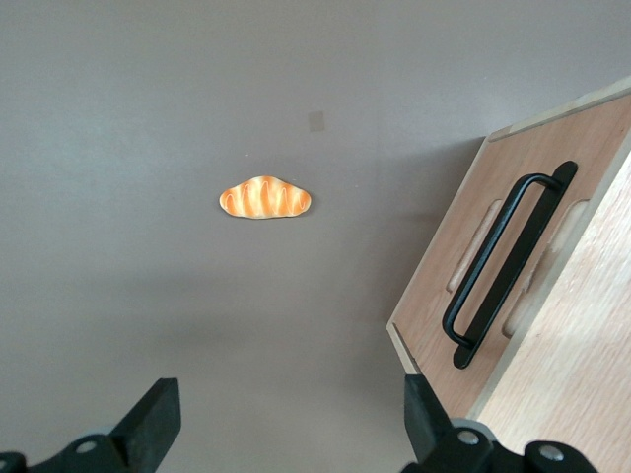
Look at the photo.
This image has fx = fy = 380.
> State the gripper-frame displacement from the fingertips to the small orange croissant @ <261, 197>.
68 millimeters left, 51 millimeters up and 409 millimeters forward to reach the small orange croissant @ <261, 197>.
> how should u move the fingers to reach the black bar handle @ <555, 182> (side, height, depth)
Shift 215 millimeters right, 75 millimeters up and 174 millimeters forward.
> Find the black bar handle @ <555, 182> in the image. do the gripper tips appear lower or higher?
The gripper tips are lower in the image.
